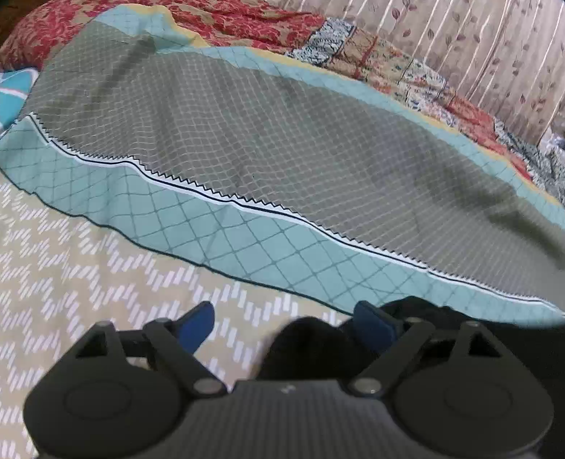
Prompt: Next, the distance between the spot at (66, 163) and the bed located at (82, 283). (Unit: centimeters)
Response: The spot at (66, 163) and the bed located at (82, 283) are 18.8 cm apart.

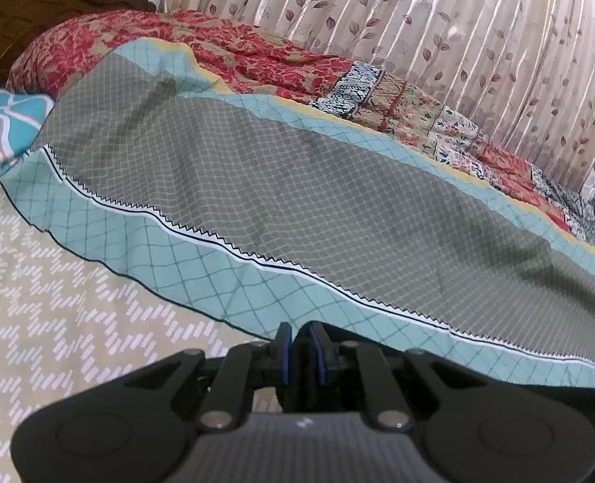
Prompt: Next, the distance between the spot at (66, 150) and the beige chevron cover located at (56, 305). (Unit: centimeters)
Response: The spot at (66, 150) and the beige chevron cover located at (56, 305) are 26.0 cm apart.

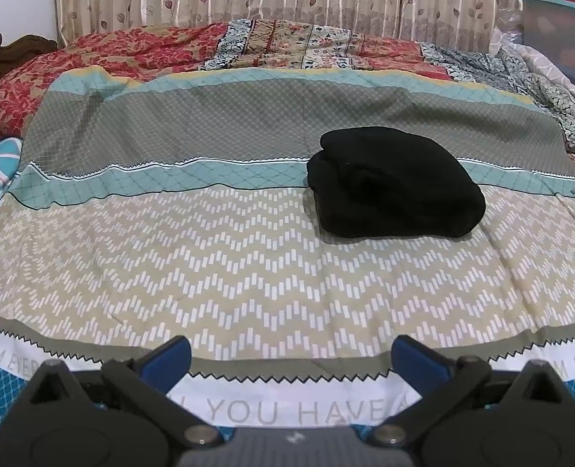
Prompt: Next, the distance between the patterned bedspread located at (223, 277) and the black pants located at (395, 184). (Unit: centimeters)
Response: The patterned bedspread located at (223, 277) and the black pants located at (395, 184) are 20.9 cm apart.

